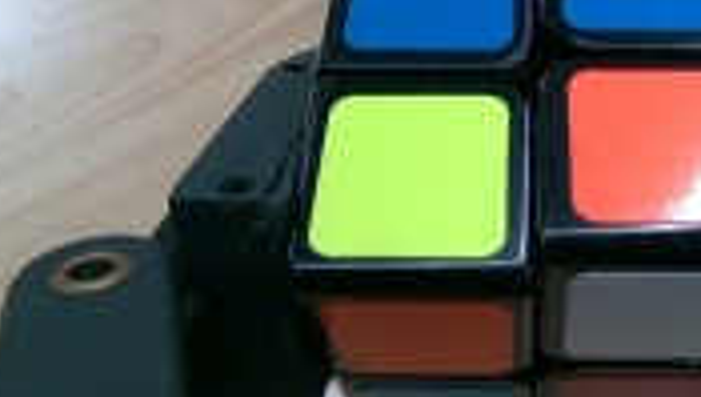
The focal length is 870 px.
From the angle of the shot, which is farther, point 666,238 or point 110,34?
point 110,34

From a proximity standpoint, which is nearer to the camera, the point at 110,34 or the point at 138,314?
the point at 138,314

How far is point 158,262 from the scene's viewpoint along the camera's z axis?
0.076m

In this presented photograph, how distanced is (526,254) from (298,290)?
0.018 meters

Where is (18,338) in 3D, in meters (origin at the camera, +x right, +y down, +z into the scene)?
(-0.023, 0.010, 0.069)

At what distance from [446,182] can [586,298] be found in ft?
0.048

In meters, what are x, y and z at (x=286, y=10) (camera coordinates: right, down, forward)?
(-0.021, -0.063, 0.296)

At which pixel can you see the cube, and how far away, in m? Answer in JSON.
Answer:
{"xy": [622, 110], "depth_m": 0.070}

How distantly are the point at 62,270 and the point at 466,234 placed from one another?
3.3 cm

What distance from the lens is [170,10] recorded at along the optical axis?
0.292 meters

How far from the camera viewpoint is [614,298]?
0.068m

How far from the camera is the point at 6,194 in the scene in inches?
9.56

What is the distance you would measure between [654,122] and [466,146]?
0.052ft

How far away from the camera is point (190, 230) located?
76 mm

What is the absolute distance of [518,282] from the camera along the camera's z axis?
66mm

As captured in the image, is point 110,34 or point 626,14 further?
point 110,34

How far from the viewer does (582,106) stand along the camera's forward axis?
0.071 metres

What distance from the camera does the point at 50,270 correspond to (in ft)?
0.253
